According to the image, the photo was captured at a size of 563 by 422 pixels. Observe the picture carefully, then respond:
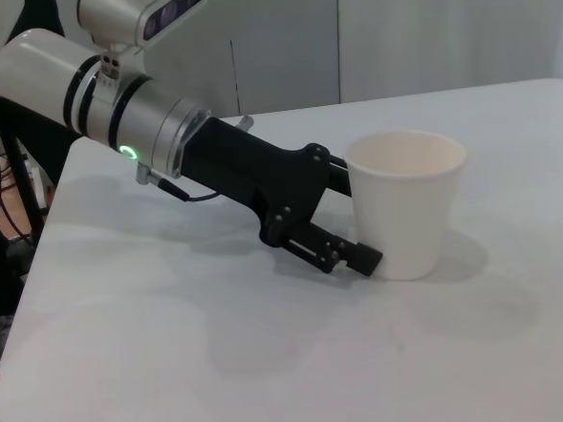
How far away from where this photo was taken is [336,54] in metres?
1.764

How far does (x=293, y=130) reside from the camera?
2.039ft

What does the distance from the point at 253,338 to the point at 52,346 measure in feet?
0.388

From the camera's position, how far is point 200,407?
0.983 feet

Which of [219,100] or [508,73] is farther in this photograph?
[219,100]

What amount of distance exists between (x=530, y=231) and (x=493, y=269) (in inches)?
2.44

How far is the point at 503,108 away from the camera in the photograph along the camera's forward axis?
2.115ft

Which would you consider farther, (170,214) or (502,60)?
(502,60)

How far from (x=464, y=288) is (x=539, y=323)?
0.049 metres

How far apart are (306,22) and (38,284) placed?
1.452 metres

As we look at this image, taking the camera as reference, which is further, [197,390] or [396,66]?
[396,66]

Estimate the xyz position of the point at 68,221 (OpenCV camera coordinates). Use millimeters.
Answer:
(-171, 8, 470)

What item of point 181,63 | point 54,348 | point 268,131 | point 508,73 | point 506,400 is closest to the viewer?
point 506,400

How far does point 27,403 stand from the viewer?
1.010ft

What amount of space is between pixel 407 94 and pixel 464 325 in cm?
116.6

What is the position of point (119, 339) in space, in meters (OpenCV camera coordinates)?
(-0.096, 0.076, 0.348)

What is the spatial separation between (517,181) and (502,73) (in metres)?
0.662

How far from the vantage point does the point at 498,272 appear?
387 mm

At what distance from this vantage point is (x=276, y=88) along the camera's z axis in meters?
1.797

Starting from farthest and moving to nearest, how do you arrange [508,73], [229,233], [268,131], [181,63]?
[181,63]
[508,73]
[268,131]
[229,233]

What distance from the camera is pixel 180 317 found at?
36.2 cm

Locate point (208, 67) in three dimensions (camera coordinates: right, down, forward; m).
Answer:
(-0.217, -0.430, 1.737)

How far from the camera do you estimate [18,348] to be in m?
0.345
